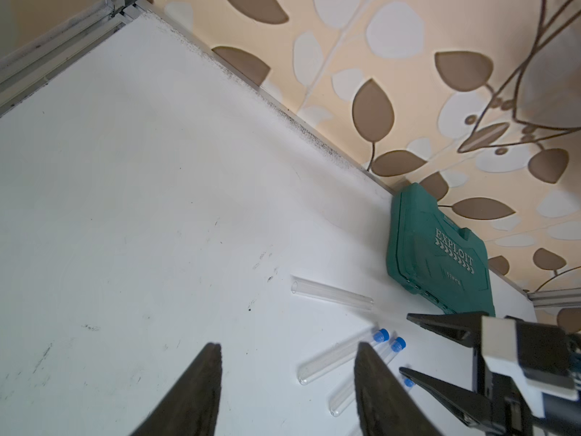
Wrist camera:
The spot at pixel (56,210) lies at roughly 0.230 m from the camera.
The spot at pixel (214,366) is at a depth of 0.084 m.
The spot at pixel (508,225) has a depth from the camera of 0.553 m.
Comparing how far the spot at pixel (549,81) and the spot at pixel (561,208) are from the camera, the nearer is the spot at pixel (549,81).
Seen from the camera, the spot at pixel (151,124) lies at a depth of 0.306 m.
